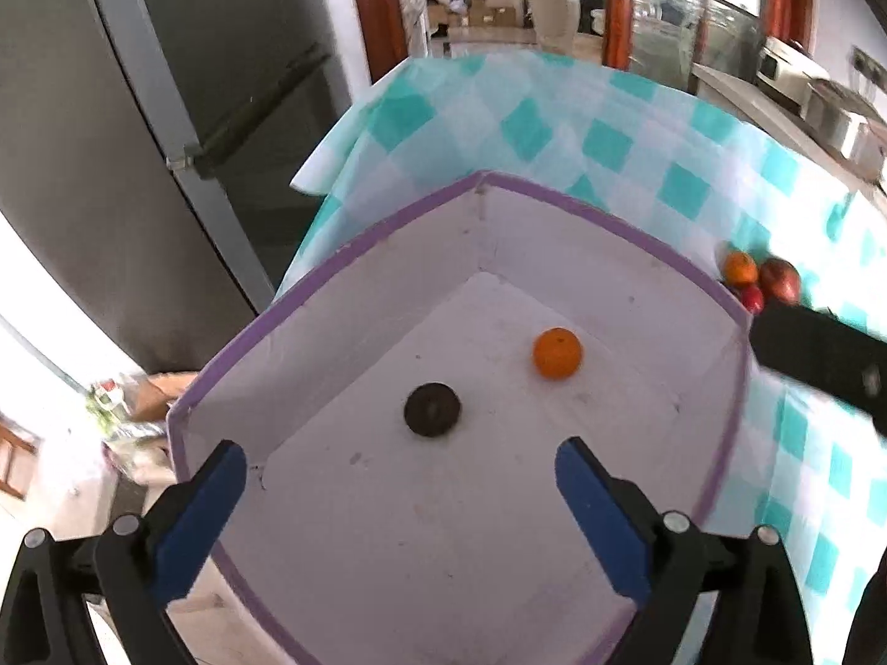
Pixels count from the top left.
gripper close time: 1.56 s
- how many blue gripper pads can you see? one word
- Two
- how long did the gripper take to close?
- 1.56 s
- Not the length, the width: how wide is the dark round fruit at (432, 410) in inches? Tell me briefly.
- Close to 1.6 inches.
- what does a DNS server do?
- Turns domain names into IP addresses
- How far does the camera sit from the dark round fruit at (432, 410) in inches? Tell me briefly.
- Roughly 10.6 inches.
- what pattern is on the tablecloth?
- It has a teal and white checked pattern.
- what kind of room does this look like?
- It looks like a kitchen or dining area in a home.
